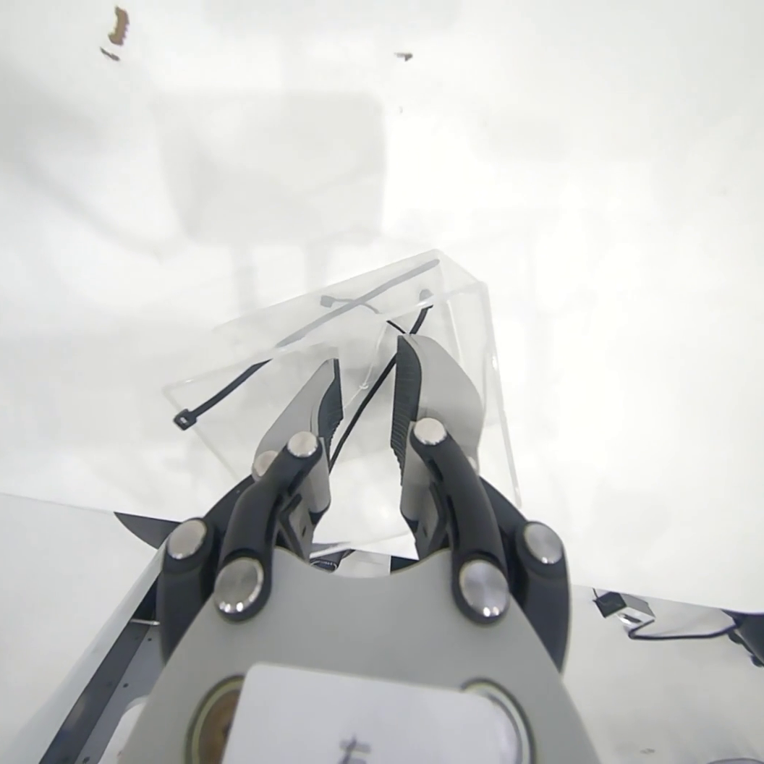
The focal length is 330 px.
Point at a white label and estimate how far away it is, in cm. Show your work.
Location: (291, 715)
Opposite edges: (236, 714), (504, 714)
Span in the image = 504 - 236 = 268 px
Actual span ≈ 3.9 cm
Depth = focal length * actual span / span in the image = 330 * 3.9 / 268 = 4.8 cm
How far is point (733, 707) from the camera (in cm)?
229.1
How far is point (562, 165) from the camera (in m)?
0.104
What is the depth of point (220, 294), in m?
0.122
